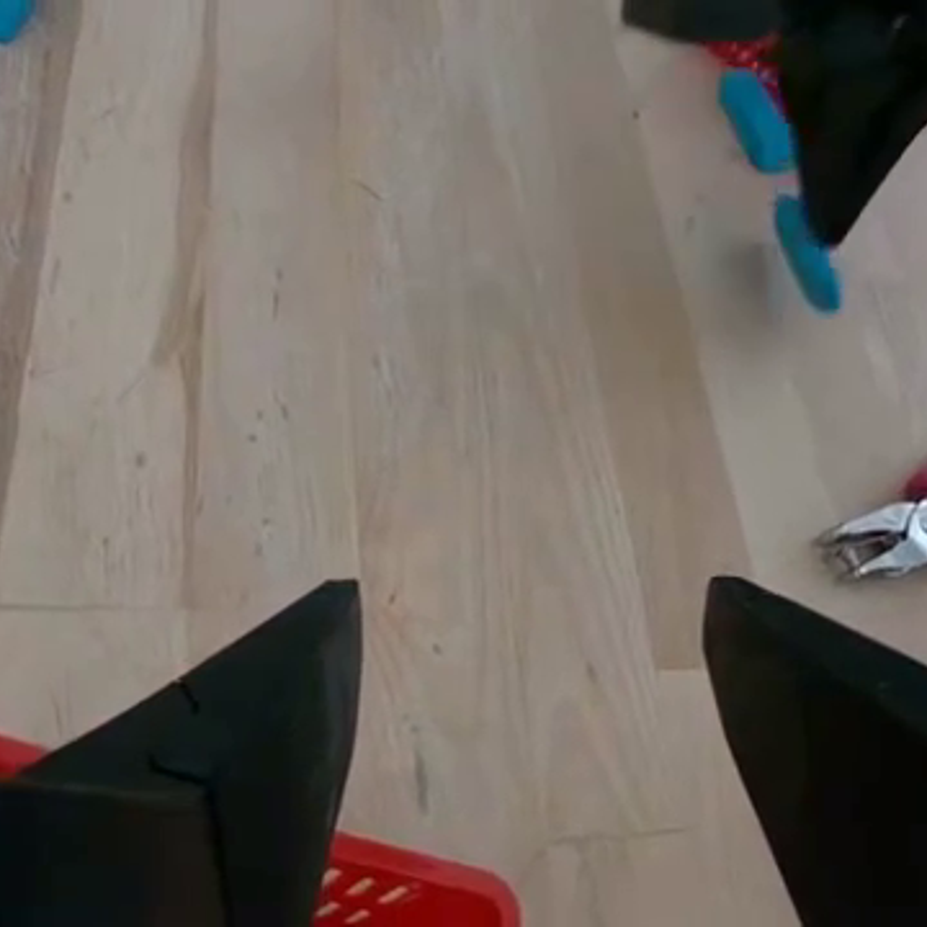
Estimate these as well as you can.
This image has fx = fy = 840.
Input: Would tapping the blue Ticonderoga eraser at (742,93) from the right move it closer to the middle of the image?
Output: Yes.
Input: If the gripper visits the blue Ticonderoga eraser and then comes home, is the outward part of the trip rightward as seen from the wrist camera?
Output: Yes.
